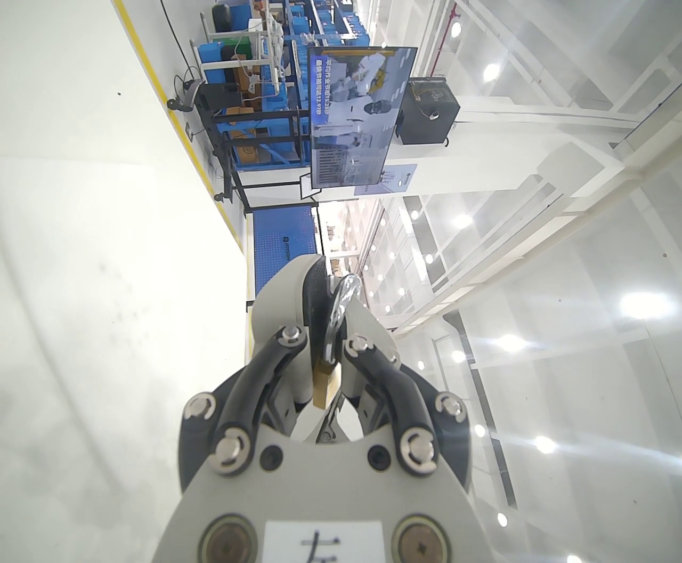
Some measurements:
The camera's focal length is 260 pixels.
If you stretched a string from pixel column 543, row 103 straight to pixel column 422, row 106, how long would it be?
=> 1.67 m.
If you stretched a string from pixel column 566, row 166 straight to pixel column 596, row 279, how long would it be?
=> 1.45 m.
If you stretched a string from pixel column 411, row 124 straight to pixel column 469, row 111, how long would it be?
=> 0.88 m.
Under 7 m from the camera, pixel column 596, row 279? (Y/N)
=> Y.
